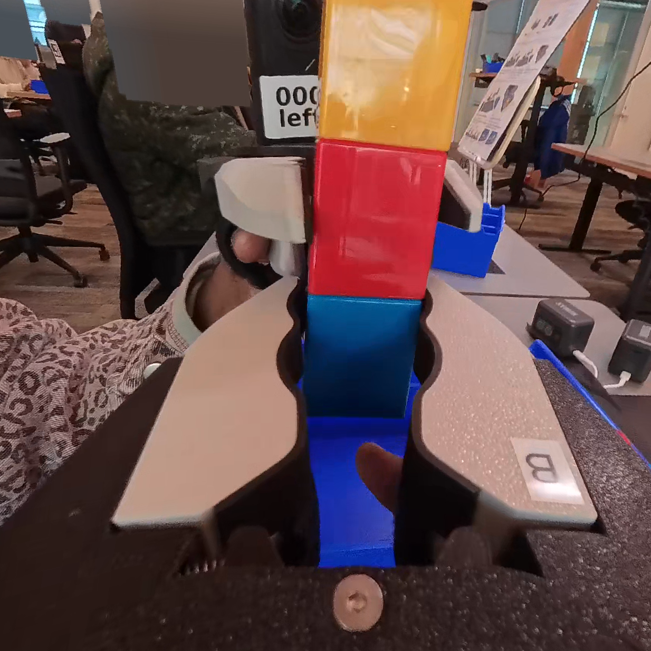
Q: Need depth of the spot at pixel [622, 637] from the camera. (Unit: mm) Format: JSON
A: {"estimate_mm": 46}
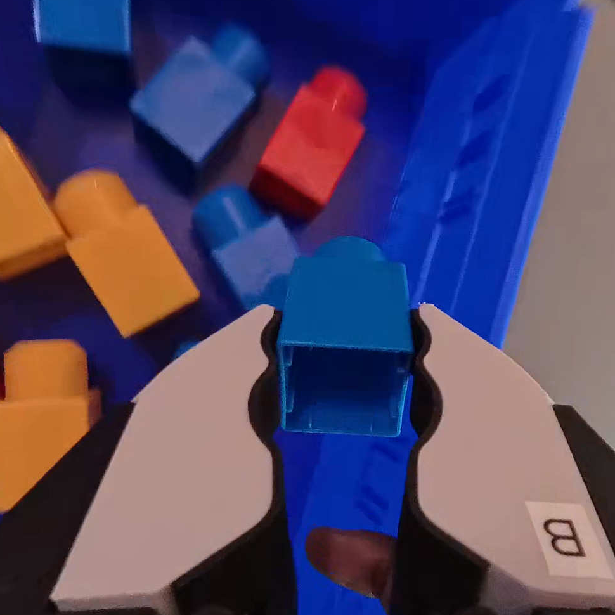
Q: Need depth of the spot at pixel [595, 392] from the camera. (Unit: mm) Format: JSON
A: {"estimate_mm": 276}
